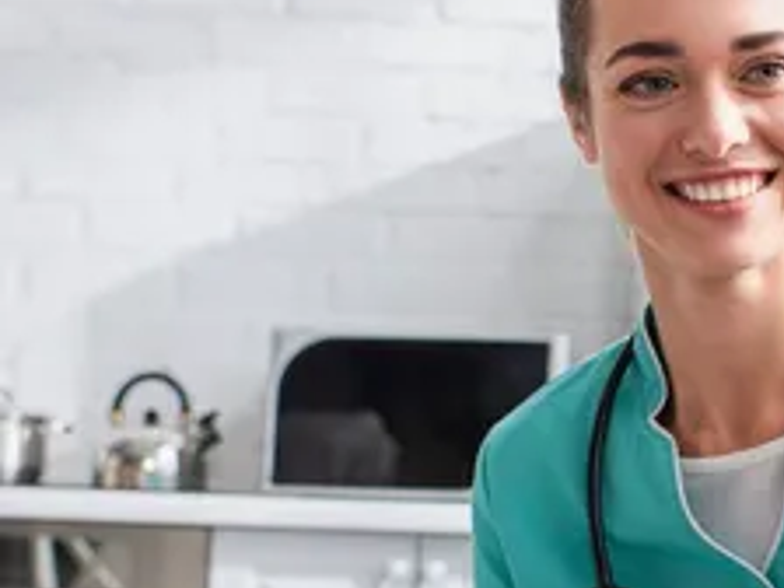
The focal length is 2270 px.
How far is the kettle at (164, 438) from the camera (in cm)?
381.2
